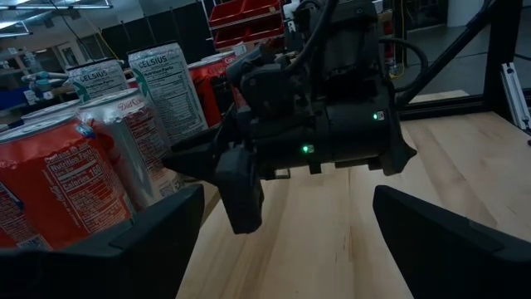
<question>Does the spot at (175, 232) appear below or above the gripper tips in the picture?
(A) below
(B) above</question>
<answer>A</answer>
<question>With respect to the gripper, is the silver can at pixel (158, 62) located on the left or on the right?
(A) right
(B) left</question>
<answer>B</answer>
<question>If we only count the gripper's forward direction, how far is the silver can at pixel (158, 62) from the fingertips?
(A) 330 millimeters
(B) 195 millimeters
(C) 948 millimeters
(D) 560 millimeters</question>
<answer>B</answer>
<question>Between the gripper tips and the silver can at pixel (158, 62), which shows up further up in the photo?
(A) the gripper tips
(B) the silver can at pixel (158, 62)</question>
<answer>B</answer>
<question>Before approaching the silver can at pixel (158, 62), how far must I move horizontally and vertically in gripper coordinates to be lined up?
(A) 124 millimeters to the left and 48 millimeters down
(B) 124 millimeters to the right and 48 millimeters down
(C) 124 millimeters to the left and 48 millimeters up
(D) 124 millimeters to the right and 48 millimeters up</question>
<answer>C</answer>
